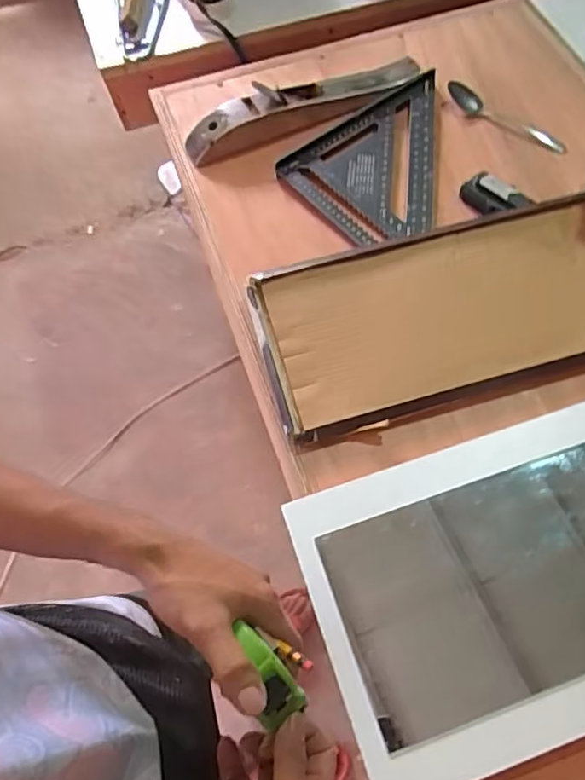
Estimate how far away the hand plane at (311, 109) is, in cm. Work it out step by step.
Opposite edges: (185, 142), (412, 58)
Actual size ≈ 35.1 cm
Size in pixels = √((412 − 185)² + (142 − 58)²) = 242 px
Focal length ≈ 590 px
Distance = focal length × actual size ÷ size in pixels = 590 × 35.1 ÷ 242 = 85.6 cm
